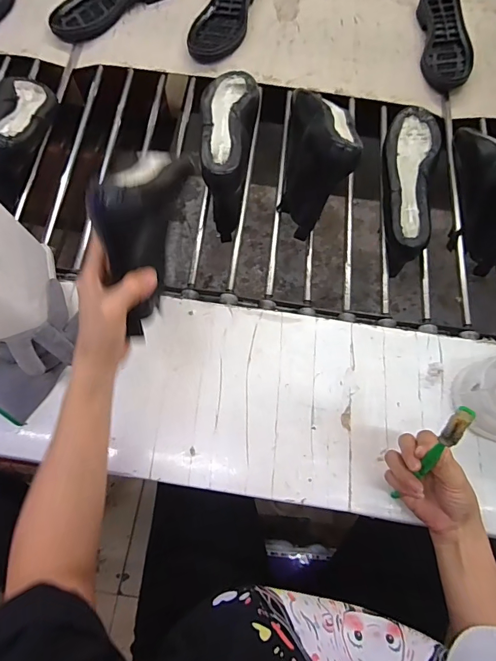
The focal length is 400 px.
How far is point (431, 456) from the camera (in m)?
0.39
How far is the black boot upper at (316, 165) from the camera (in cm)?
58.6
